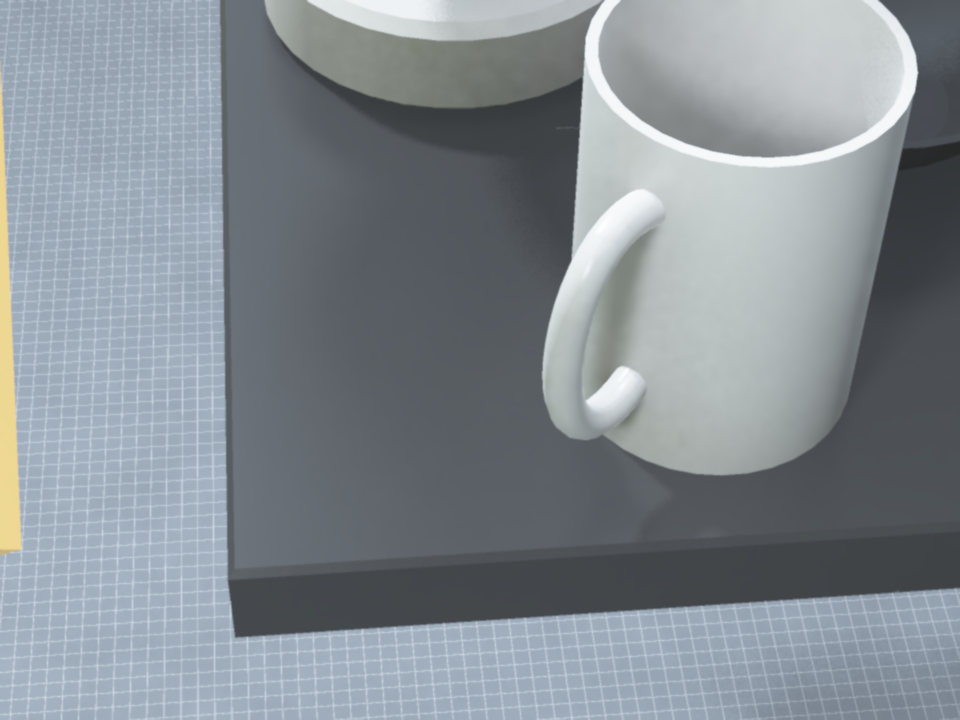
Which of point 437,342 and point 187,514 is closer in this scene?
point 437,342

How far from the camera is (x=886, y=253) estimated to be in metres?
0.622

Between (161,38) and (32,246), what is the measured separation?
267mm

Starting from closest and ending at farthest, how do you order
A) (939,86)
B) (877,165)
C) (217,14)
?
1. (877,165)
2. (939,86)
3. (217,14)

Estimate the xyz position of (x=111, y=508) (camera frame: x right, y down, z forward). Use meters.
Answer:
(-0.256, 0.103, 1.447)

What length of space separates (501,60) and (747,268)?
0.168 meters

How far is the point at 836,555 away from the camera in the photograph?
1.827ft

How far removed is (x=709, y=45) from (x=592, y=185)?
0.061 m

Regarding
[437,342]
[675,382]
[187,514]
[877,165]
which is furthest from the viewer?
[187,514]

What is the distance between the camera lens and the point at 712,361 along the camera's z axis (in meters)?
0.530

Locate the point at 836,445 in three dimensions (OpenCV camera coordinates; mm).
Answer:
(98, 23, 571)

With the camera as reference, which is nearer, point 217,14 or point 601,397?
point 601,397

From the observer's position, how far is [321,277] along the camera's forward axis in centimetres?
61.2

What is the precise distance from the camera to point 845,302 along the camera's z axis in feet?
1.738

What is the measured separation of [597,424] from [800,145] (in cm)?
10.2

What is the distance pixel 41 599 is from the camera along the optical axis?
139.4cm

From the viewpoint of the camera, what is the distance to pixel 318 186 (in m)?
0.638

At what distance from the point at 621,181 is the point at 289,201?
15.9cm

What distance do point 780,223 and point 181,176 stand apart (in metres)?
1.228

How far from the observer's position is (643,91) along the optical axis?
55.5 centimetres

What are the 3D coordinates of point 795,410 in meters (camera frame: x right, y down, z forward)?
(0.083, 0.013, 0.551)

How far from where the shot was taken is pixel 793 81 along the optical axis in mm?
556

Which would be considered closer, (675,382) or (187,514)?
(675,382)
